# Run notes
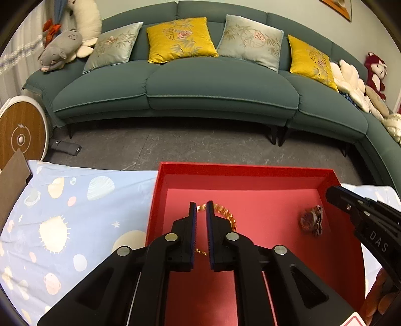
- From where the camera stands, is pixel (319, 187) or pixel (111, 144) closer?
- pixel (319, 187)
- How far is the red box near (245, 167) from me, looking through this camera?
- 16.4 centimetres
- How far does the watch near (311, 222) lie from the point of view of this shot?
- 15.7 centimetres
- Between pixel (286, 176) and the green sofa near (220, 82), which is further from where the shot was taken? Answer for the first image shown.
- the green sofa near (220, 82)
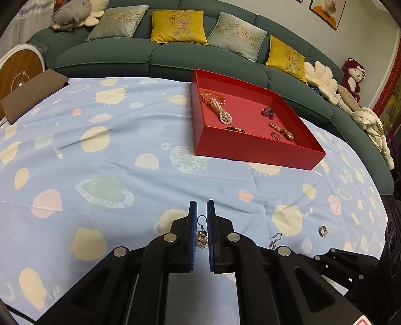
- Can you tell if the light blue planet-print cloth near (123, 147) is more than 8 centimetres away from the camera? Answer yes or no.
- yes
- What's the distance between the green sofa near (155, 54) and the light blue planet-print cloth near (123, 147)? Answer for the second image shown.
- 78.5 centimetres
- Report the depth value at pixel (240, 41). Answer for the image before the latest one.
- 70.2 centimetres
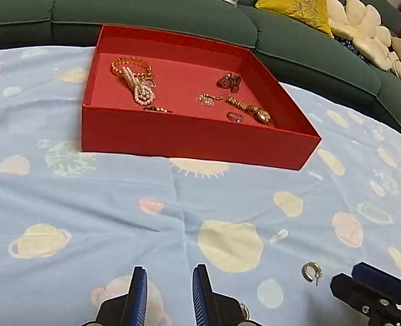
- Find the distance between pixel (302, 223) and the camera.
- 25.4 centimetres
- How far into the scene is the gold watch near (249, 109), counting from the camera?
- 37.2 centimetres
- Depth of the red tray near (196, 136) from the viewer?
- 25.4 centimetres
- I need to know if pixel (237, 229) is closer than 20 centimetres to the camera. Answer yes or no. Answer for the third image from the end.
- yes
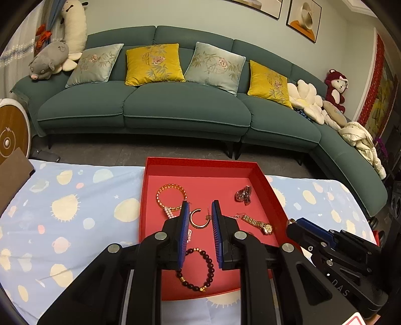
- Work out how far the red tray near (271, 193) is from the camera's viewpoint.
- 28.1 centimetres
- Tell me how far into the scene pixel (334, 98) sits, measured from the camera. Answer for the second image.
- 112.4 centimetres
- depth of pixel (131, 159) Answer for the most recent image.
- 88.9 centimetres
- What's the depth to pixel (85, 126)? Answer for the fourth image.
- 67.4 centimetres
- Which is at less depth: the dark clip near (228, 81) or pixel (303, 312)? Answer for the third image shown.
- pixel (303, 312)
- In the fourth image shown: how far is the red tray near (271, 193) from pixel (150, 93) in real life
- 78.5 centimetres
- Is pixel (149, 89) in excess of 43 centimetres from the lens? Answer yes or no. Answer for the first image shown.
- yes
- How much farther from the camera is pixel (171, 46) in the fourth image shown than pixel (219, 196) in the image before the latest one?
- 67.4 centimetres
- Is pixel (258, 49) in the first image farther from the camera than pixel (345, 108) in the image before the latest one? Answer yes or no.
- yes
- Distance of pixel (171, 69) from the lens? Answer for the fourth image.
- 91.5 centimetres
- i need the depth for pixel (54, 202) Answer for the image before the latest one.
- 19.4 centimetres
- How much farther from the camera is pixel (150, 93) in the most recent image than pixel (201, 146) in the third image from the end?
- 55.4 centimetres
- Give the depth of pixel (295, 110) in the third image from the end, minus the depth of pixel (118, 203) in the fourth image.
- 69.8 centimetres
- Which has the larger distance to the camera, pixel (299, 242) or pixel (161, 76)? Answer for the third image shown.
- pixel (161, 76)
